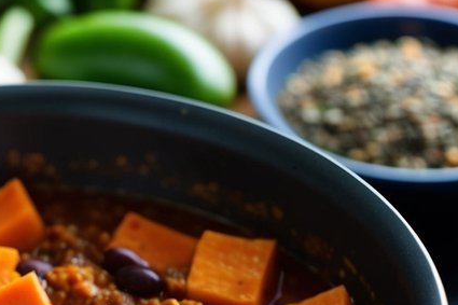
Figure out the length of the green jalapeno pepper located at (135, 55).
7.2 centimetres.

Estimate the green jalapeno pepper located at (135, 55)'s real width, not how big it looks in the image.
2.5 centimetres.

